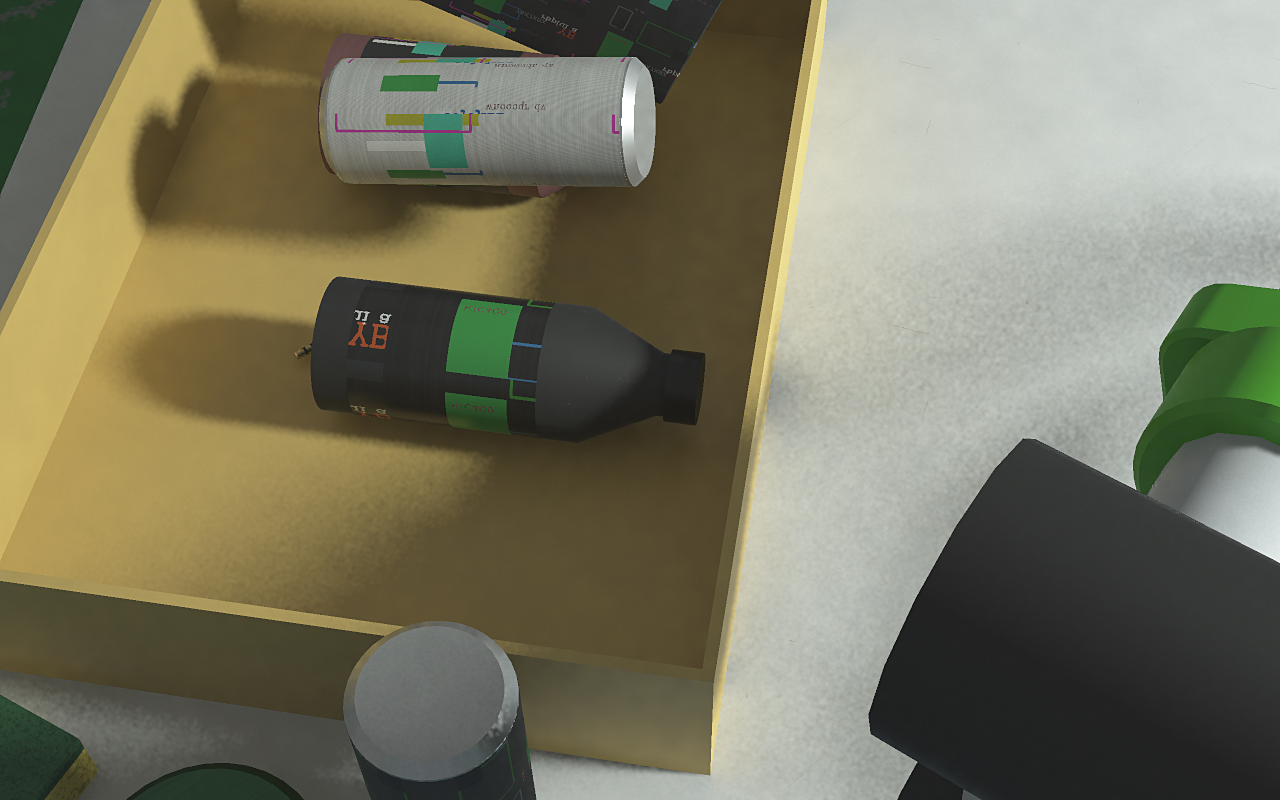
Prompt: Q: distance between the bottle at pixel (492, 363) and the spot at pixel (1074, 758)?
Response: 40.9 centimetres.

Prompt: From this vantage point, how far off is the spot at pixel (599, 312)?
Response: 72.0 centimetres.

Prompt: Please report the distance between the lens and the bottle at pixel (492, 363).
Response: 70.2 centimetres.

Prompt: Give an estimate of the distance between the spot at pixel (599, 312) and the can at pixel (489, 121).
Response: 8.9 centimetres.

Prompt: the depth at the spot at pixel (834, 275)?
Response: 79.6 centimetres.

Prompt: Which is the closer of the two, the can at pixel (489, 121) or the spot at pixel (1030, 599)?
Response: The spot at pixel (1030, 599).

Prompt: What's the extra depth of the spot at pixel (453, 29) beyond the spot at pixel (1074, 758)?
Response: 56.6 centimetres.

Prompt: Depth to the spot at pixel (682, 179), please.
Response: 82.8 centimetres.

